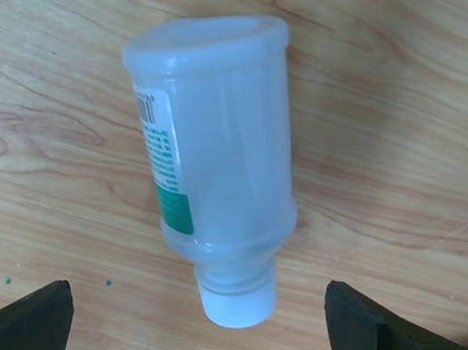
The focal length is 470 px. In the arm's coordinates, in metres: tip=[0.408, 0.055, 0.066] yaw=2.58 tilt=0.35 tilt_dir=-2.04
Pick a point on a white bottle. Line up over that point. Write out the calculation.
White bottle: pixel (205, 64)
Going straight down, the gripper lands at: (199, 276)
Error right in the picture ≈ 0.004 m
Error up in the picture ≈ 0.070 m
Picture right, in the arm's axes = (cos(yaw), sin(yaw)) = (cos(2.58), sin(2.58)) = (-0.846, 0.533)
Picture up, in the arm's axes = (-sin(yaw), cos(yaw)) = (-0.533, -0.846)
Move = error right × picture right + error up × picture up = 0.004 × (-0.846, 0.533) + 0.070 × (-0.533, -0.846) = (-0.041, -0.057) m
Target = tip + move = (0.408, 0.055) + (-0.041, -0.057) = (0.367, -0.002) m
Length of the move = √((-0.041)² + (-0.057)²) = 0.070 m
Already lined up (within 0.02 m)? 0.070 ≥ 0.02, so no
